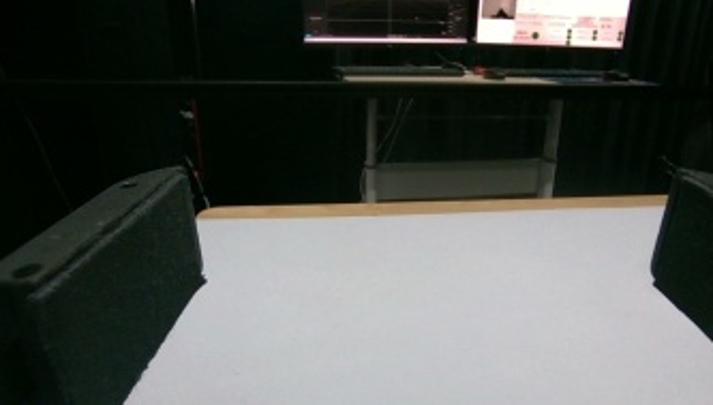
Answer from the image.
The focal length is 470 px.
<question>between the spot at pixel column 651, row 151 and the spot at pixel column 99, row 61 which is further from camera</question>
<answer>spot at pixel column 651, row 151</answer>
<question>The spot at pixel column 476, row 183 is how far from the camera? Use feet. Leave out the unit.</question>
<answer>6.8</answer>
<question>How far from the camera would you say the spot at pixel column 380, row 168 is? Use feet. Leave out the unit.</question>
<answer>6.5</answer>
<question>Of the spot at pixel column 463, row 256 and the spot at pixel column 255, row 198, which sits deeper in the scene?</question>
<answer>spot at pixel column 255, row 198</answer>
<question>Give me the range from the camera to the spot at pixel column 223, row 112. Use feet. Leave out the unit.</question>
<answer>7.0</answer>
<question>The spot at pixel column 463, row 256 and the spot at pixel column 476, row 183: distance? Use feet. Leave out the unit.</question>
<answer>5.7</answer>
